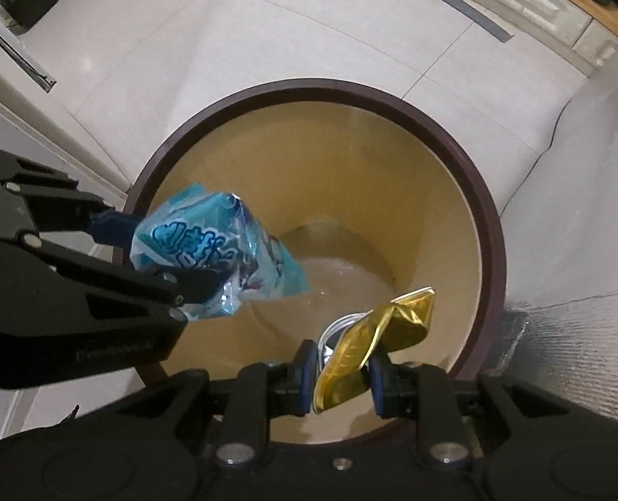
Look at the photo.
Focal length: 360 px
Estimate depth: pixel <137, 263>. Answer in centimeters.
Approximately 16.5 centimeters
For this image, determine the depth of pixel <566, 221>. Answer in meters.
Approximately 0.356 meters
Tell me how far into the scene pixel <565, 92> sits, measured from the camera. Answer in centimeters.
Approximately 74.9 centimeters
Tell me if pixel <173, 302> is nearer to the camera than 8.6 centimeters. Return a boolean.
False
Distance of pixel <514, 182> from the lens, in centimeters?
Approximately 71.3 centimeters
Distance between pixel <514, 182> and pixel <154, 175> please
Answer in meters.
Approximately 0.750 meters
